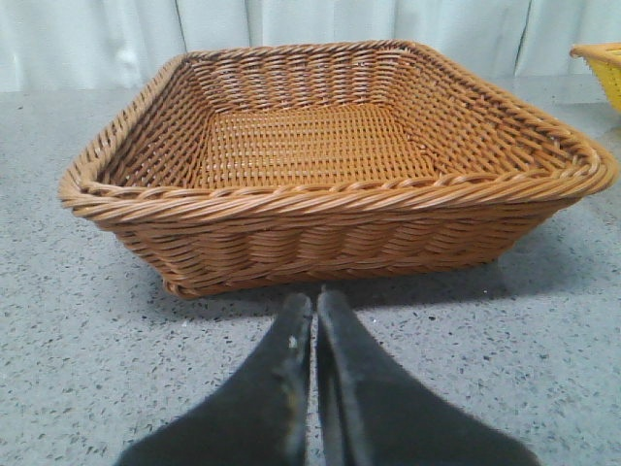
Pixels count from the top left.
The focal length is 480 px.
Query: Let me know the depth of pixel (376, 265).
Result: 9in
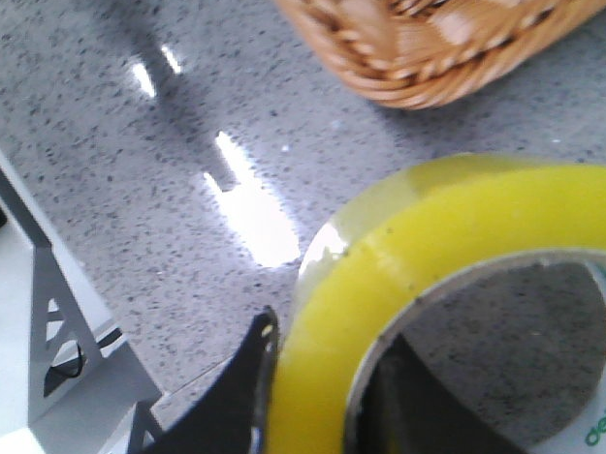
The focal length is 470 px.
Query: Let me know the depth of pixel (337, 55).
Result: 6in
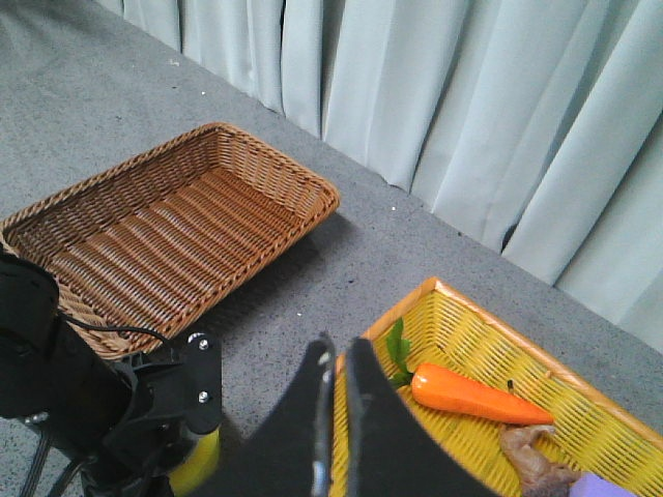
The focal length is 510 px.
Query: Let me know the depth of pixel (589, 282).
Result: 25in
